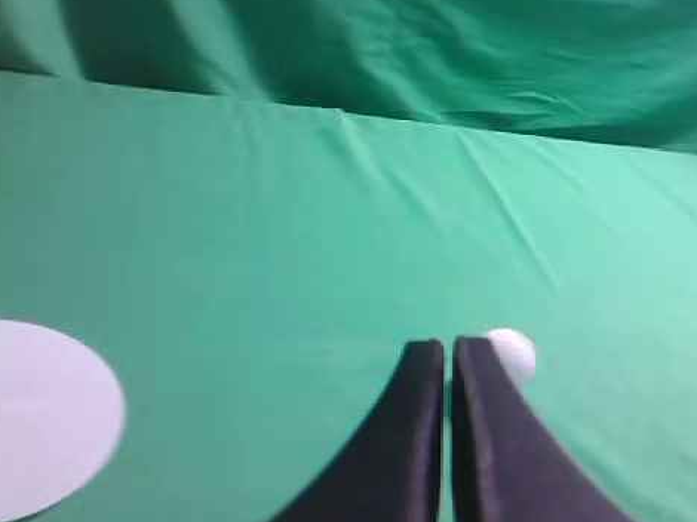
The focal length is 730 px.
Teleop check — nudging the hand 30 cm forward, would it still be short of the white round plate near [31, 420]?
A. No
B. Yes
A
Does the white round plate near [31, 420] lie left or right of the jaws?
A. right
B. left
B
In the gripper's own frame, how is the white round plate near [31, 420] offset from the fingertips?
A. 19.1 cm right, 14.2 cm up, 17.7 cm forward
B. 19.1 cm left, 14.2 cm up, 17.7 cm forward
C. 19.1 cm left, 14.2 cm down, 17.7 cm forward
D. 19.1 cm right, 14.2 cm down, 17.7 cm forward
C
